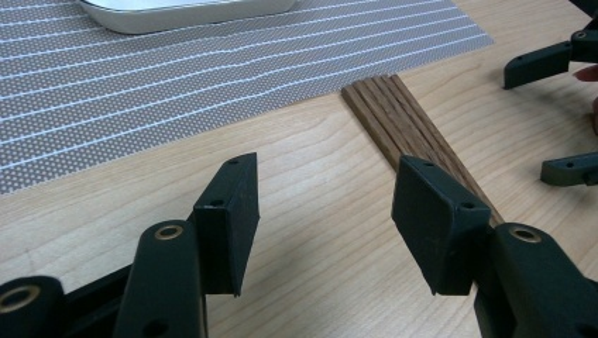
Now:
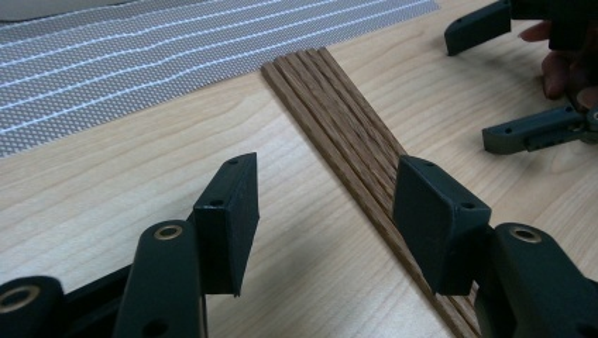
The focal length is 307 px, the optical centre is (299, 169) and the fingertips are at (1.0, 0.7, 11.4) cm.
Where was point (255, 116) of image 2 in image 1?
[339, 133]
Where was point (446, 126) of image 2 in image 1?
[505, 155]
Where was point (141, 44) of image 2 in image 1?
[237, 60]
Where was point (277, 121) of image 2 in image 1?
[357, 139]
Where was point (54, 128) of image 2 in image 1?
[144, 140]
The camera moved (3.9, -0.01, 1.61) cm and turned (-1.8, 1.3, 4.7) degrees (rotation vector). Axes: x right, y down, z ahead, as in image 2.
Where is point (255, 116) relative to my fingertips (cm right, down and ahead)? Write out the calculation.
Match in image 1: (339, 133)
Lens distortion: small
Corrected for the turn = (339, 133) rotated by (1.8, -1.3, -4.7) degrees = (329, 120)
Shift in x = 329 − 255 = 74 px
Pixels from centre = 329 − 299 = 30 px
Depth = (focal length × move right − pixels from centre × move ahead) / shift = (307 × 3.9 − 30 × 1.61) / 74 = (1197.3 − 48.3) / 74 = 1149 / 74 = 15.5 cm
Right of the camera = (x − centre x) × depth / focal length = (255 − 299) × 15.5 / 307 = -2.2 cm
Down from the camera = (y − centre y) × depth / focal length = (116 − 169) × 15.5 / 307 = -2.7 cm
Offset = (right, down, depth) − fingertips = (-2.2, -2.7, 15.5) − (1.0, 0.7, 11.4) = (-3.2, -3.4, 4.1) cm
Would the fingertips close on that exact spot? no
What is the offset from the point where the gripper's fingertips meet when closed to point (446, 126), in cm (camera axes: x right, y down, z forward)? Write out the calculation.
Match in image 1: (505, 155)
Lens distortion: small
Corrected for the turn = (505, 155) rotated by (1.8, -1.3, -4.7) degrees = (493, 129)
Shift in x = 493 − 446 = 47 px
Pixels from centre = 493 − 299 = 194 px
Depth = (focal length × move right − pixels from centre × move ahead) / shift = (307 × 3.9 − 194 × 1.61) / 47 = (1197.3 − 312.34) / 47 = 884.96 / 47 = 18.8 cm
Right of the camera = (x − centre x) × depth / focal length = (446 − 299) × 18.8 / 307 = 9.0 cm
Down from the camera = (y − centre y) × depth / focal length = (126 − 169) × 18.8 / 307 = -2.6 cm
Offset = (right, down, depth) − fingertips = (9.0, -2.6, 18.8) − (1.0, 0.7, 11.4) = (8.0, -3.3, 7.4) cm
Would the fingertips close on that exact spot? no
